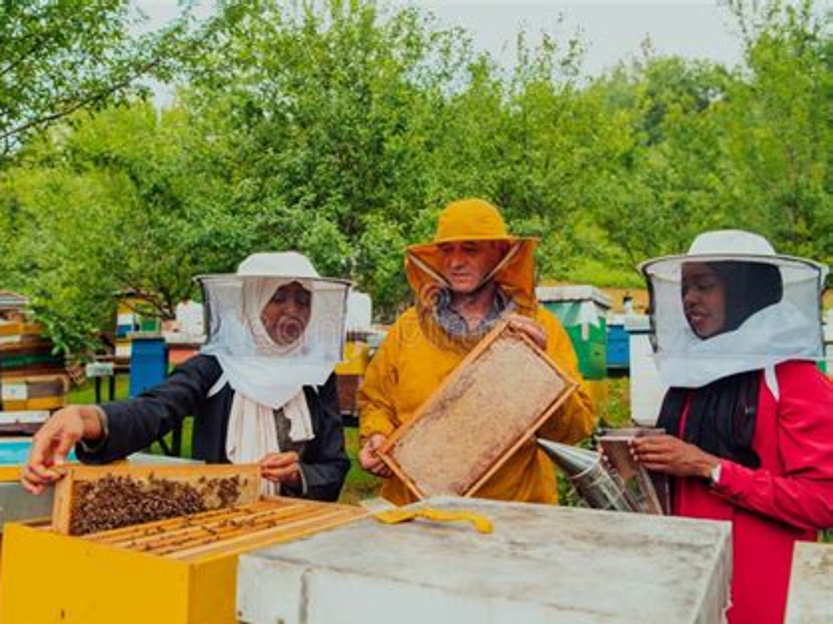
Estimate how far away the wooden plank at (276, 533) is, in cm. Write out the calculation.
Edges: (165, 547), (363, 510)
True span ≈ 34.9 cm
Apparent span = sqrt((363 - 165)^2 + (547 - 510)^2) = 201 px
Focal length ≈ 890 px
Distance from the camera = focal length * true span / apparent span = 890 * 34.9 / 201 = 154.5 cm
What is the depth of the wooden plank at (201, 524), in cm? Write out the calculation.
Edges: (112, 545), (308, 506)
True span ≈ 37.4 cm
Apparent span = sqrt((308 - 112)^2 + (545 - 506)^2) = 200 px
Distance from the camera = focal length * true span / apparent span = 890 * 37.4 / 200 = 166.4 cm
